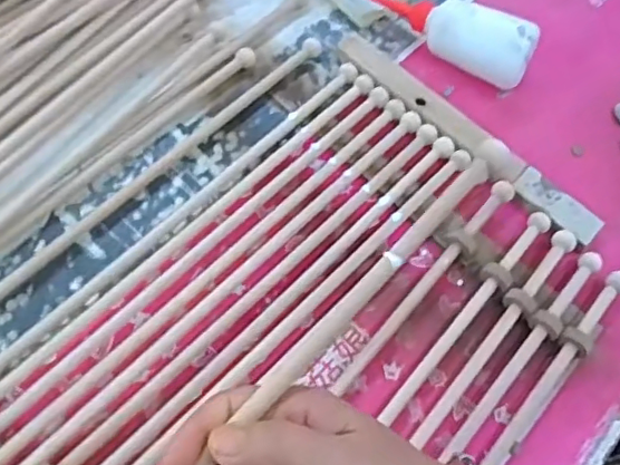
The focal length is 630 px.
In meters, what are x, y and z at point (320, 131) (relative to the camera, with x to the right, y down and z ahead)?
(0.011, -0.091, 0.570)

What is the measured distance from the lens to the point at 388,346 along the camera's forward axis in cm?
48.5

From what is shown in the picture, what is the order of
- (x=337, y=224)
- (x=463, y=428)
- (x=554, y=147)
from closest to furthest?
(x=463, y=428), (x=337, y=224), (x=554, y=147)

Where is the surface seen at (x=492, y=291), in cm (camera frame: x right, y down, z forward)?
(14.6, 4.7, 49.3)

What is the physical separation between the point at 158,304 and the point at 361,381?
0.167m

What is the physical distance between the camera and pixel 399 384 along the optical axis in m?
0.471

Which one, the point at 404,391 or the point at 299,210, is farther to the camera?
the point at 299,210

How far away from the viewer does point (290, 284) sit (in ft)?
1.648

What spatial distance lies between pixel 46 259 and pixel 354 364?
0.838 ft

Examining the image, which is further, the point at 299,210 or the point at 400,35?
the point at 400,35

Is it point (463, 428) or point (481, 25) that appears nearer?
point (463, 428)

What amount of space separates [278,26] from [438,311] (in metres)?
0.323

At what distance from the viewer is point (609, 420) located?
461mm

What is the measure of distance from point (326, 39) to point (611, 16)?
1.003 feet

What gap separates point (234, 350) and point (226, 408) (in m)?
0.173

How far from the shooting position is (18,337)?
478 mm

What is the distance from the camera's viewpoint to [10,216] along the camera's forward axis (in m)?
0.520

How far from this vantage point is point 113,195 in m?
0.536

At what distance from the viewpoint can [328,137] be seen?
566 mm

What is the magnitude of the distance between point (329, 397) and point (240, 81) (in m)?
0.362

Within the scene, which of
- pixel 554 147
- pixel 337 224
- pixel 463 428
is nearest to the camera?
pixel 463 428

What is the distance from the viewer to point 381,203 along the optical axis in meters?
0.536

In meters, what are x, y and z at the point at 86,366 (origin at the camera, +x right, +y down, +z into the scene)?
(-0.163, 0.098, 0.470)
